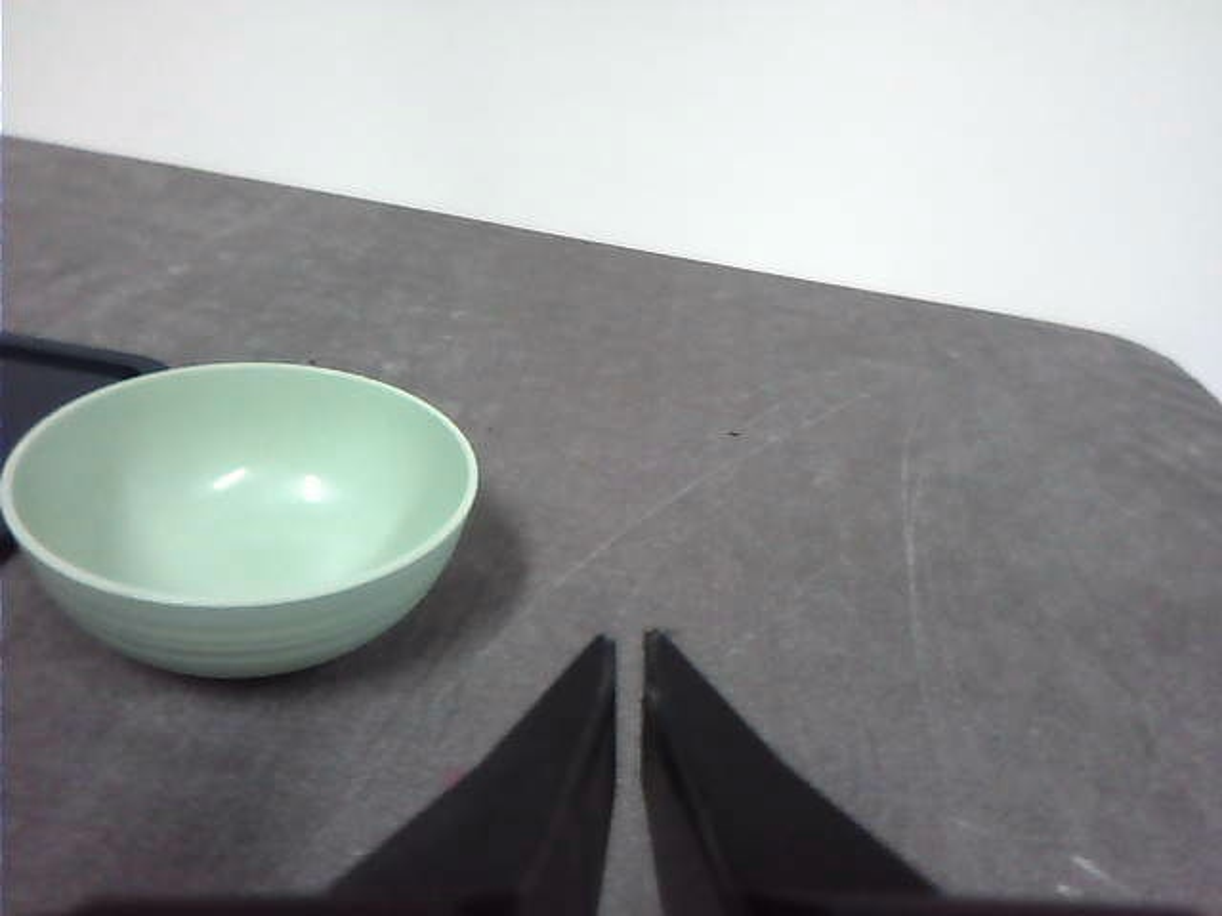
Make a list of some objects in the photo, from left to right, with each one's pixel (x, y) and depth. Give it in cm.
- black tray: [39, 376], 39.1 cm
- light green bowl: [237, 520], 33.6 cm

